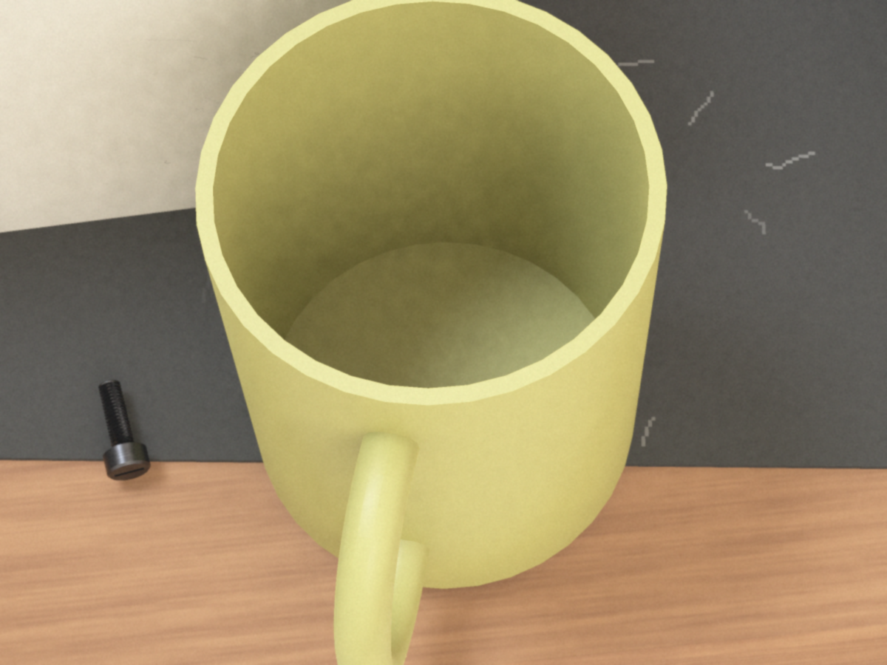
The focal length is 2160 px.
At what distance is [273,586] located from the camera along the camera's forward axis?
0.453m

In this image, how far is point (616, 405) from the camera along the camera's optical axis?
0.405m

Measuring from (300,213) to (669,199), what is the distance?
0.306ft

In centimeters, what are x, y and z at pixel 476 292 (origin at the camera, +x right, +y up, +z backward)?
(0.7, 0.9, -47.4)

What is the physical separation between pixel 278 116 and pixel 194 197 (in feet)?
0.287

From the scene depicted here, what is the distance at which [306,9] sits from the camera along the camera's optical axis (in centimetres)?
42.1

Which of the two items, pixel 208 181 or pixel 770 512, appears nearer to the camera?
pixel 208 181

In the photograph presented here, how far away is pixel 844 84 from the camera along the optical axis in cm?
49.8

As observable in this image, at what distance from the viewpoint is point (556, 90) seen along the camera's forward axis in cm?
40.3

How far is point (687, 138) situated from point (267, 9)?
0.386 ft

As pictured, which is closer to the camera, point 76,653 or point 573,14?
point 76,653

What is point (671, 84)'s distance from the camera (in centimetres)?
49.9

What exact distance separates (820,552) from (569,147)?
0.344 feet

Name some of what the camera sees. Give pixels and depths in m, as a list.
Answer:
- bolt [123, 448]: 0.455 m

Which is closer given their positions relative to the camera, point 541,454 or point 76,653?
point 541,454

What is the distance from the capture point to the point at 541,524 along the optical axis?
42.9cm

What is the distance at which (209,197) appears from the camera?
375mm

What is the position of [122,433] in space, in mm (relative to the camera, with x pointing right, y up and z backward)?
(-68, -21, -459)
